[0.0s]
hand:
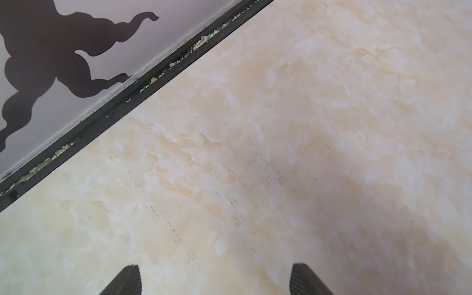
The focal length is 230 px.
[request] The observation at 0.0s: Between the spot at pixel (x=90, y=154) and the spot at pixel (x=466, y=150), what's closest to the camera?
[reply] The spot at pixel (x=90, y=154)
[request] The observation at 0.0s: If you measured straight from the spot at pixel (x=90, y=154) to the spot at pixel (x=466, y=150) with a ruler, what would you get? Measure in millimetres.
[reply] 421 millimeters
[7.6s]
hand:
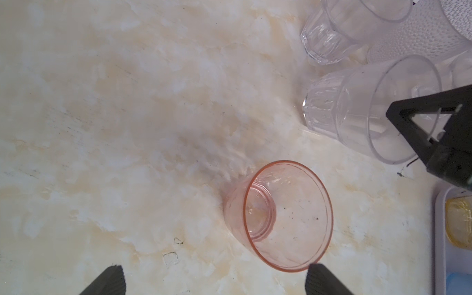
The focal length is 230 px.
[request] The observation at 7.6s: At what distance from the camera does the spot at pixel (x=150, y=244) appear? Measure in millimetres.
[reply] 203 millimeters
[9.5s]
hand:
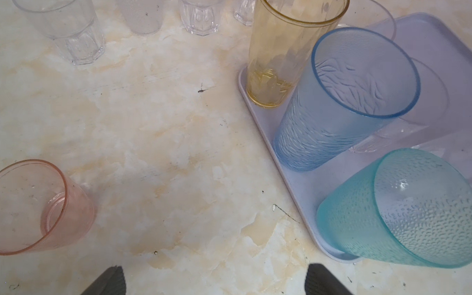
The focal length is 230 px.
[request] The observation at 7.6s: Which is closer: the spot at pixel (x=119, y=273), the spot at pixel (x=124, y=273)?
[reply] The spot at pixel (x=119, y=273)
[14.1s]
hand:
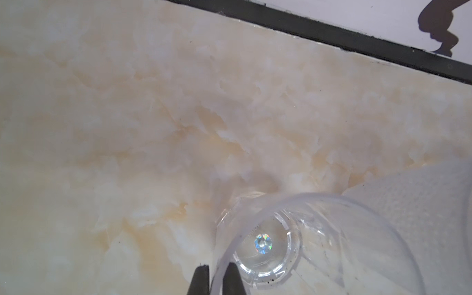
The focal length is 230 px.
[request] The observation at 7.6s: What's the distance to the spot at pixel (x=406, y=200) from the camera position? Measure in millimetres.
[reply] 320 millimeters
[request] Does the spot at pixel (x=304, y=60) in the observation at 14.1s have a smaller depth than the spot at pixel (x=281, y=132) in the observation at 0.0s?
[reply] Yes
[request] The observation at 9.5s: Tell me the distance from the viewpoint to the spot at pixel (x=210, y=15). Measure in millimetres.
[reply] 343 millimeters
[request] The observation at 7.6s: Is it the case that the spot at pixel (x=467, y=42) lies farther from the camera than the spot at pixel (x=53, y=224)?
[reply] Yes
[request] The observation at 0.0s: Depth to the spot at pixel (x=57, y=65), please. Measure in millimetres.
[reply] 228 millimeters
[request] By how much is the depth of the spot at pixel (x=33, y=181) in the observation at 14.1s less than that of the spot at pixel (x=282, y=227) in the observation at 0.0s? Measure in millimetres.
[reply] 94 millimeters
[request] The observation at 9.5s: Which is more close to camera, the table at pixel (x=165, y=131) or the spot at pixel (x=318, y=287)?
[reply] The spot at pixel (x=318, y=287)
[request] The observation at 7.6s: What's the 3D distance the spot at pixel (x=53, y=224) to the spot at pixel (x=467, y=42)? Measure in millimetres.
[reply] 435 millimeters
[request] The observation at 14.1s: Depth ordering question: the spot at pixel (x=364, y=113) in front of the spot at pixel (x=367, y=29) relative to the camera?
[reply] Yes
